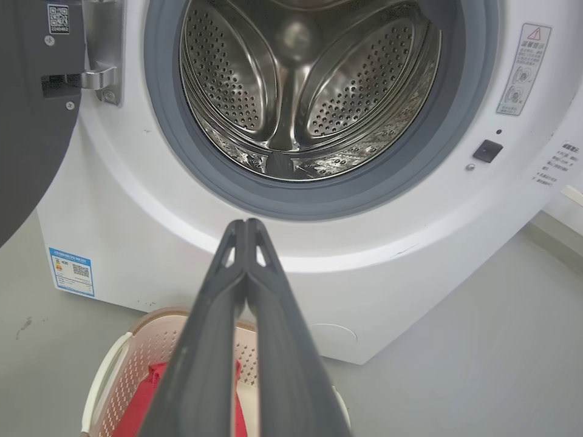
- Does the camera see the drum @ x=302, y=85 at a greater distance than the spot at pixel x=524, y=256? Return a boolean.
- False
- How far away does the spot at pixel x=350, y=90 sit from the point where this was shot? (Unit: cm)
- 69.0 centimeters, roughly.
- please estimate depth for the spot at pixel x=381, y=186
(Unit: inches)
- Around 14.9 inches.
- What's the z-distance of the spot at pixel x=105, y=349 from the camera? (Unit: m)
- It's 0.481 meters away.
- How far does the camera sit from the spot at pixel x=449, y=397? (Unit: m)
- Roughly 0.669 meters.
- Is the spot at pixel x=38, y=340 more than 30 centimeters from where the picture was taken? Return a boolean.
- True
